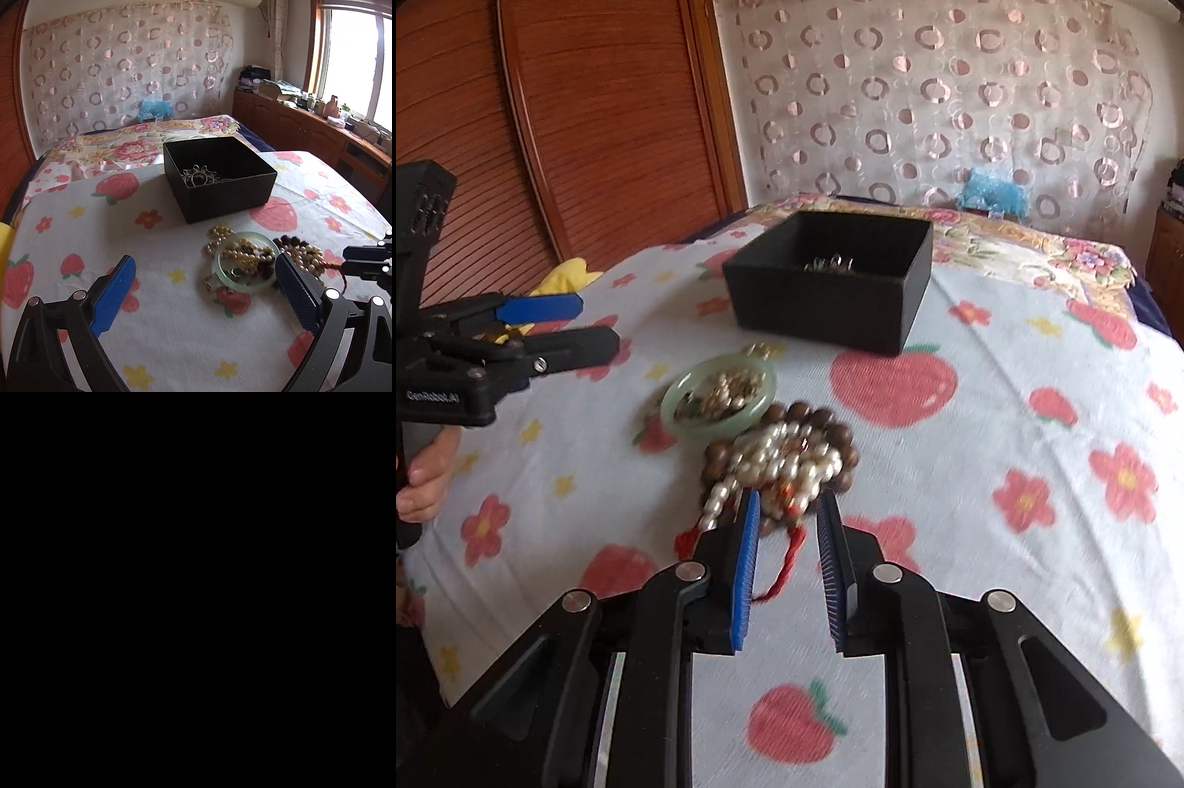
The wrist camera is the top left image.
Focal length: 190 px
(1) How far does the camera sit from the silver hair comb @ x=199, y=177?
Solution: ~11.5 inches
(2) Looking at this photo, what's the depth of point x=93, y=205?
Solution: ~9.9 inches
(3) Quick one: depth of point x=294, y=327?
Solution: ~4.9 inches
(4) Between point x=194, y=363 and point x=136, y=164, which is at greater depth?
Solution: Point x=136, y=164
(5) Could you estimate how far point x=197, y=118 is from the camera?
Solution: ~80.7 inches
